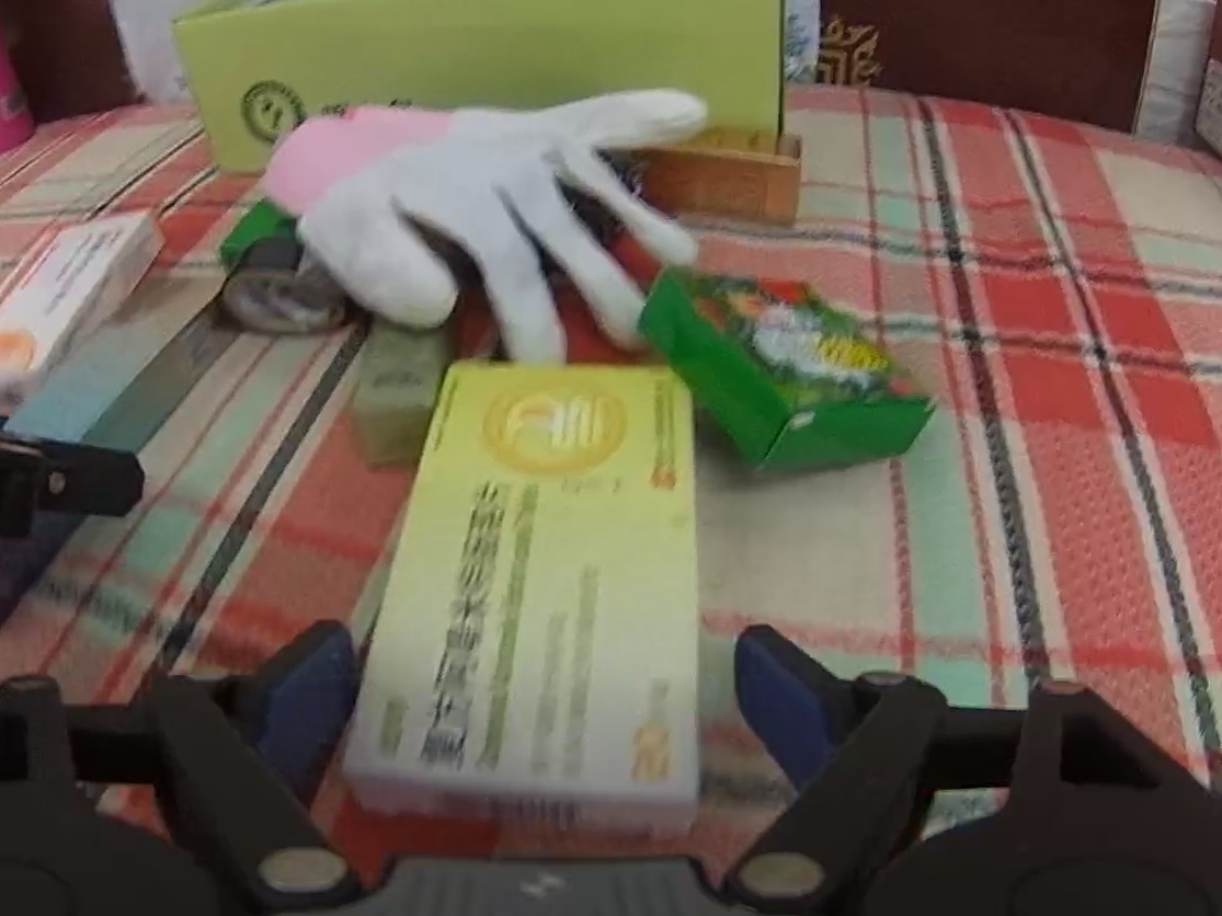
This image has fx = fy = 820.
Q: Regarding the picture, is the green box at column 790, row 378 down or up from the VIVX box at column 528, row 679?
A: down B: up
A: B
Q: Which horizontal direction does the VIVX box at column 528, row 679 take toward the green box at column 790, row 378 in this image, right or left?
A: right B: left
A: A
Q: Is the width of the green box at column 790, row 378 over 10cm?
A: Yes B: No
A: B
